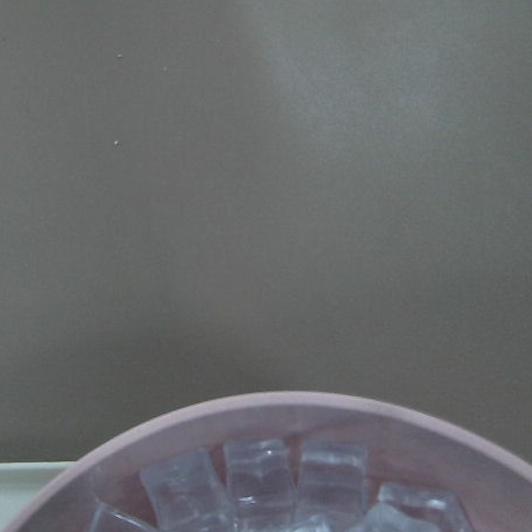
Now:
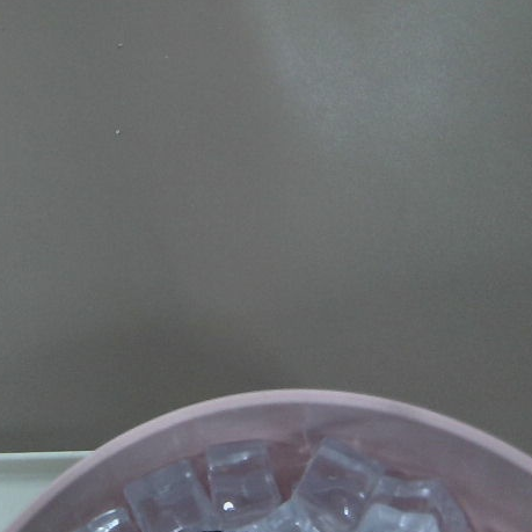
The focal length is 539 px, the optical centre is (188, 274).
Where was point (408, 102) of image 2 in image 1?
[404, 115]
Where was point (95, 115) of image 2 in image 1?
[94, 125]
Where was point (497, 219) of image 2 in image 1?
[492, 232]
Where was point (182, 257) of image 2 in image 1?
[179, 268]
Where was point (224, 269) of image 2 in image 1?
[221, 280]
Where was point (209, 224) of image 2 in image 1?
[206, 235]
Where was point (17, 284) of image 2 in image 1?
[16, 294]
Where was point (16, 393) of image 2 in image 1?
[14, 402]
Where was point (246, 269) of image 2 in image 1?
[243, 280]
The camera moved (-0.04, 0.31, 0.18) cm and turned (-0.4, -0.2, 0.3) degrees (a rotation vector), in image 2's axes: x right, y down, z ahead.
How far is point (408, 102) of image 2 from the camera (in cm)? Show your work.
Same point in image 1: (404, 115)
Lens distortion: small
Corrected for the turn = (404, 115) rotated by (0.4, 0.2, -0.3) degrees = (406, 110)
Parallax in y = 110 − 102 = 8 px, too small to triangulate
Estimated depth ≈ 27.8 cm
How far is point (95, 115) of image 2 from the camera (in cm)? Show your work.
Same point in image 1: (94, 125)
Lens distortion: small
Corrected for the turn = (94, 125) rotated by (0.4, 0.2, -0.3) degrees = (95, 122)
Parallax in y = 122 − 115 = 7 px, too small to triangulate
Estimated depth ≈ 29.6 cm
